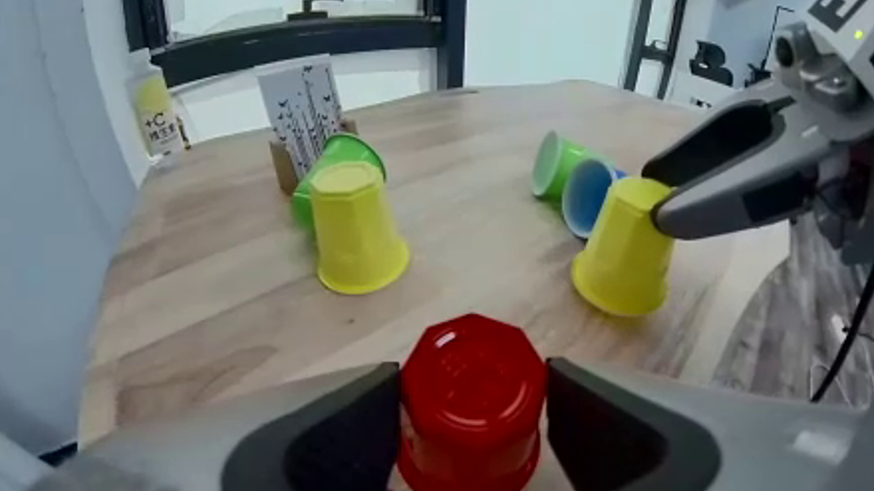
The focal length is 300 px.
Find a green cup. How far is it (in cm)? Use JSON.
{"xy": [561, 156], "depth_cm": 28.5}
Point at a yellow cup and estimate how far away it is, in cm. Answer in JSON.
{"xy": [622, 267], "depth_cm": 17.7}
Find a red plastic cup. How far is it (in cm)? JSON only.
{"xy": [471, 380], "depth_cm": 9.7}
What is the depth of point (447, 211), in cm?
29.9
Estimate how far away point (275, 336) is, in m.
0.17
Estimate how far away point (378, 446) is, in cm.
8.3
